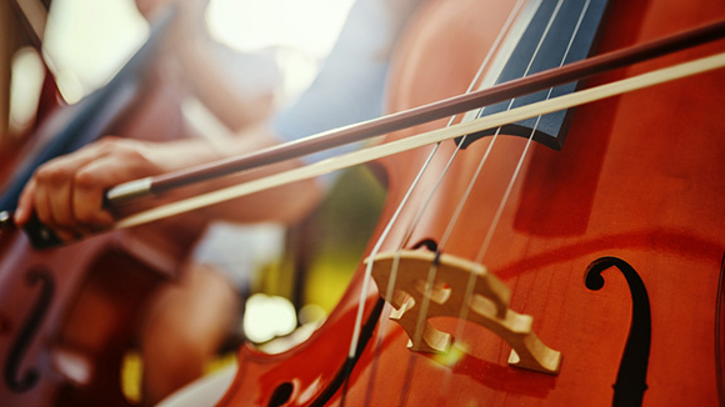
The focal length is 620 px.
So how far away from us is the string over bridge in this picture, in m?
Answer:
approx. 0.273 meters
So how far away from us is point (610,318) in this picture, in m?
Answer:
approx. 0.299 meters
So how far away from us is point (614,306) in this picture, in m?
Answer:
approx. 0.303 meters
So how far away from us is point (559,272) in this picture, in m?
Answer:
approx. 0.316 meters
So how far away from us is point (703,205) in this picture, in m?
Answer:
approx. 0.334 meters
how far is the string over bridge at pixel (456,305) from point (703,205) in real life
I need it in m.
Answer:
approx. 0.161 meters
Can you measure point (559,272) to point (610,318), in m?
Answer:
approx. 0.033 meters
